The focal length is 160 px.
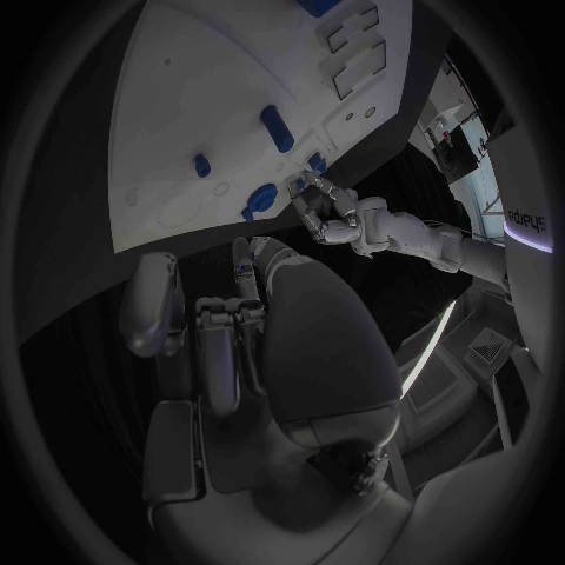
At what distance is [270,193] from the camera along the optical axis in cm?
27.0

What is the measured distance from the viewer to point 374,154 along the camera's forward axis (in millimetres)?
406

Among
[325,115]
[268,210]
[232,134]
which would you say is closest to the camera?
[232,134]

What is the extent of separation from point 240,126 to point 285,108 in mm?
47

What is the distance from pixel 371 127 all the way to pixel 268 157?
0.237m

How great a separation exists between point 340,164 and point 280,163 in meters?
0.228

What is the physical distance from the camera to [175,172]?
4.44 inches

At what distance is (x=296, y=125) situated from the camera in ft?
0.534

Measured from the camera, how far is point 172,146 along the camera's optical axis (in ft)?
0.295

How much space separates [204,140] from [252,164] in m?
0.077

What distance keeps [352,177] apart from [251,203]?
1.525ft

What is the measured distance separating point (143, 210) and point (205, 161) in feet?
0.295

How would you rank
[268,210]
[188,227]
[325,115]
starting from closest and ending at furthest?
[325,115], [188,227], [268,210]

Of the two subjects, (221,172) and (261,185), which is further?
(261,185)

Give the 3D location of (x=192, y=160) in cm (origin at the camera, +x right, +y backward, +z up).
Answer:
(-7.8, -11.5, 8.8)

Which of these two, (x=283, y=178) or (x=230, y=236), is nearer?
(x=283, y=178)

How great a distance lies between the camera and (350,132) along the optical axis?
0.729 ft

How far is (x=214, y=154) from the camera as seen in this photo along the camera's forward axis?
0.126 meters

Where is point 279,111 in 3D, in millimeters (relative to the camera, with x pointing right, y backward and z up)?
(1, -118, 131)

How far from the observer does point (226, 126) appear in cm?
10.6

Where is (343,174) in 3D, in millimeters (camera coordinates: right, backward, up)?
(206, -438, 274)

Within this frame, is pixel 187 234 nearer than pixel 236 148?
No

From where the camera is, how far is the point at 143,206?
0.127 meters
